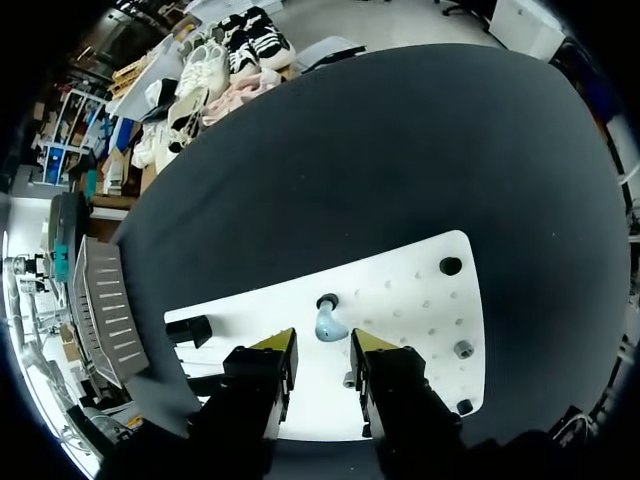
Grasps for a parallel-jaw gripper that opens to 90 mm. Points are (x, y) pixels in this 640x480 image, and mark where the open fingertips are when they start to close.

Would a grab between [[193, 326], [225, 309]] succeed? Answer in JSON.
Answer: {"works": true}

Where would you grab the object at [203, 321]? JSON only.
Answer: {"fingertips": [[201, 302], [221, 348]]}

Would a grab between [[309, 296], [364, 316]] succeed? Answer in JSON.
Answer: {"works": true}

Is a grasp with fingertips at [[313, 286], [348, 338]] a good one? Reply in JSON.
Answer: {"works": true}

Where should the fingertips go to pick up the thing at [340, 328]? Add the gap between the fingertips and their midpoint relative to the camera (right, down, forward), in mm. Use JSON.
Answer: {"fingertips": [[311, 329], [355, 294]], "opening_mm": 38, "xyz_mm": [5, 38, 127]}

